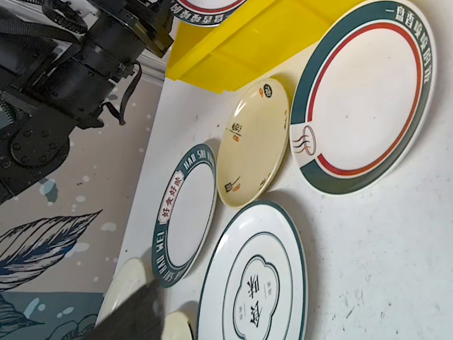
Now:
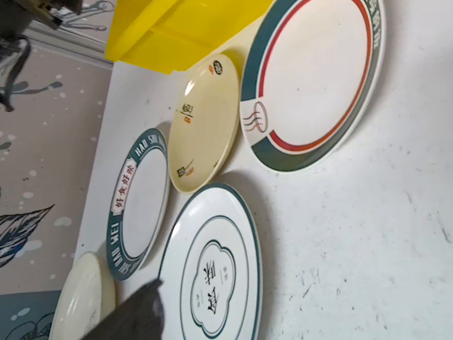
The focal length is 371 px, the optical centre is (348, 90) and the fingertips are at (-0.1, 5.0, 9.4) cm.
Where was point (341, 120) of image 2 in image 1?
[389, 148]
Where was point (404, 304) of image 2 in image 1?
[450, 332]
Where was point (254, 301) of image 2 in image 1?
[298, 318]
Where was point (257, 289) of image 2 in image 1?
[302, 305]
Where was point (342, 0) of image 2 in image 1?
[392, 35]
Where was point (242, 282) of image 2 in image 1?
[286, 298]
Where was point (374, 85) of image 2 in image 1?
[424, 118]
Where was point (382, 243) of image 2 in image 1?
[428, 270]
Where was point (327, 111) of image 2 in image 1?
[376, 139]
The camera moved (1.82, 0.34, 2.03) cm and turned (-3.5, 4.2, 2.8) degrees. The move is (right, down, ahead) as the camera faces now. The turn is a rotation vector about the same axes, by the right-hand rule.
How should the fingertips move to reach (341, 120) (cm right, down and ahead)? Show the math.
Same point in image 1: (389, 148)
Lens distortion: small
Without the rotation = (389, 148) rotated by (3.5, -4.2, -2.8) degrees = (364, 123)
Disparity in x = 364 − 341 = 23 px
Pixels from centre = 364 − 348 = 16 px
Depth = (focal length × move right − pixels from centre × move ahead) / disparity = (371 × 1.82 − 16 × 2.03) / 23 = (675.22 − 32.48) / 23 = 642.74 / 23 = 27.9 cm
Right of the camera ≈ -0.5 cm
Down from the camera ≈ 2.1 cm
From the fingertips = (right, down, depth) − fingertips = (-0.5, 2.1, 27.9) − (-0.1, 5.0, 9.4) = (-0.4, -2.9, 18.5) cm
Is that point where the fingertips would close? no
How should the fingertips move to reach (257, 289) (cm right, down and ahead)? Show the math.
Same point in image 1: (302, 305)
Lens distortion: small
Without the rotation = (302, 305) rotated by (3.5, -4.2, -2.8) degrees = (286, 280)
Disparity in x = 286 − 257 = 29 px
Pixels from centre = 286 − 348 = -62 px
Depth = (focal length × move right − pixels from centre × move ahead) / disparity = (371 × 1.82 − (-62) × 2.03) / 29 = (675.22 − (-125.86)) / 29 = 801.08 / 29 = 27.6 cm
Right of the camera ≈ -6.7 cm
Down from the camera ≈ 13.9 cm
From the fingertips = (right, down, depth) − fingertips = (-6.7, 13.9, 27.6) − (-0.1, 5.0, 9.4) = (-6.6, 8.9, 18.2) cm
Is that point where the fingertips would close? no
